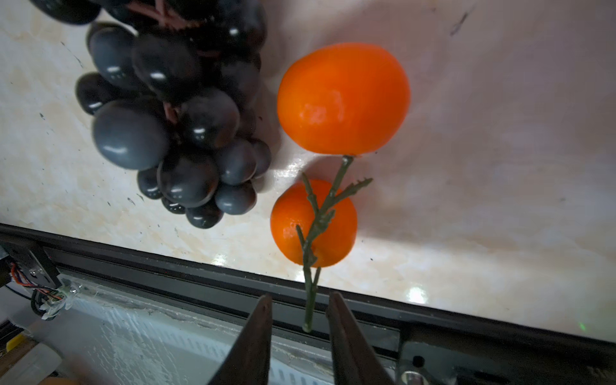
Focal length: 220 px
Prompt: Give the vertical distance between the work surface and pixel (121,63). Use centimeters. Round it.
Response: Relative to the work surface, the height of pixel (121,63) is 4 cm.

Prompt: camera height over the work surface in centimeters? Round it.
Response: The camera is 10 cm above the work surface.

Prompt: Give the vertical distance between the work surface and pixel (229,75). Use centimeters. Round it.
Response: Measured up from the work surface, pixel (229,75) is at 3 cm.

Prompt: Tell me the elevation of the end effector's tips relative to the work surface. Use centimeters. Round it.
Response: The tool tip's height over the work surface is 4 cm.

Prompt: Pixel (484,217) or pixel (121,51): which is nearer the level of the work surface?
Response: Of pixel (484,217) and pixel (121,51), pixel (484,217) is lower.

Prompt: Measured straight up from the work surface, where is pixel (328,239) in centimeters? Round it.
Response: Relative to the work surface, the height of pixel (328,239) is 3 cm.

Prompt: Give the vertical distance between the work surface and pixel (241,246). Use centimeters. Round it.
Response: Measured up from the work surface, pixel (241,246) is at 0 cm.

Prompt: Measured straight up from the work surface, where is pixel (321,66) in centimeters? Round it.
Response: Pixel (321,66) is 4 cm above the work surface.

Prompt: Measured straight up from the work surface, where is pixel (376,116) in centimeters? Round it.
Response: Measured up from the work surface, pixel (376,116) is at 3 cm.

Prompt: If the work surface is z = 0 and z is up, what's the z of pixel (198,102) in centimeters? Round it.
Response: Pixel (198,102) is 5 cm above the work surface.

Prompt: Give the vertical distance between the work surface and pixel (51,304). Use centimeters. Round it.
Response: Relative to the work surface, the height of pixel (51,304) is 2 cm.

